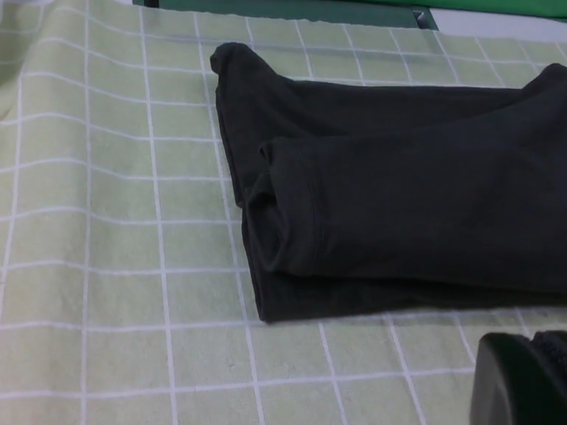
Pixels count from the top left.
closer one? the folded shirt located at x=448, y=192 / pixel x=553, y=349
Pixel x=553, y=349.
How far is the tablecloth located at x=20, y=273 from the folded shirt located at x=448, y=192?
26.9 cm.
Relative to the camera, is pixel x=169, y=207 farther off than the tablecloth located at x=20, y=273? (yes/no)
Yes.
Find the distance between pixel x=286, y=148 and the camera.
43.1 cm.
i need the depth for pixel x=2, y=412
33.8 cm.
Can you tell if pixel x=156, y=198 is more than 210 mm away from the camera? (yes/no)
Yes.
